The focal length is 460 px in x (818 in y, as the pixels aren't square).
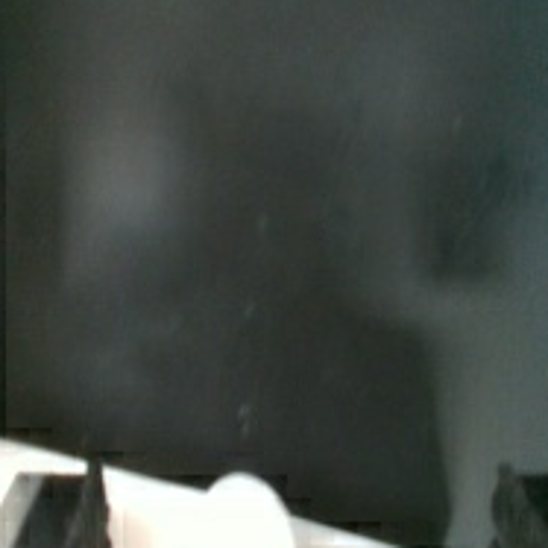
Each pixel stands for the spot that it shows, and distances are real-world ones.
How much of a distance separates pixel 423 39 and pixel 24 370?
9.0cm

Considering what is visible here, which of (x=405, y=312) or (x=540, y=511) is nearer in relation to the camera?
(x=540, y=511)

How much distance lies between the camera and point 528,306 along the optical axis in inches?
3.93

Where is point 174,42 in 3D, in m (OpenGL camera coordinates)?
(-0.018, 0.024, -0.084)

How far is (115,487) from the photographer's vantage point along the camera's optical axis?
0.330ft

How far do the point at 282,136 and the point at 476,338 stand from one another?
50mm

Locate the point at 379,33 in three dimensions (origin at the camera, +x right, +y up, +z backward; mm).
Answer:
(19, 25, -84)

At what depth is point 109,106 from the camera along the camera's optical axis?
8.6 centimetres

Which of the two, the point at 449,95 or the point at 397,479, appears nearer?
the point at 449,95

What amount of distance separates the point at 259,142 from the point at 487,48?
4.3 centimetres

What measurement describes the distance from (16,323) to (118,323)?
0.021 m

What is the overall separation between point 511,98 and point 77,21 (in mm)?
81

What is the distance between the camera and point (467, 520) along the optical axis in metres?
0.115

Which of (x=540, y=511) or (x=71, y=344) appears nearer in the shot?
(x=540, y=511)

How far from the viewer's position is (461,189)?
0.303ft

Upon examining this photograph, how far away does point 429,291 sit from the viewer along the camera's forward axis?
9.8cm

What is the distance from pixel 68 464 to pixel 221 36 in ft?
0.214

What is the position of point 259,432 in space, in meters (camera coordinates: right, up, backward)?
(-0.003, -0.020, -0.106)

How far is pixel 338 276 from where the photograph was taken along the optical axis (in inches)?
3.81

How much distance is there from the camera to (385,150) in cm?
9.0

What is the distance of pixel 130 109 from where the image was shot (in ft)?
0.284
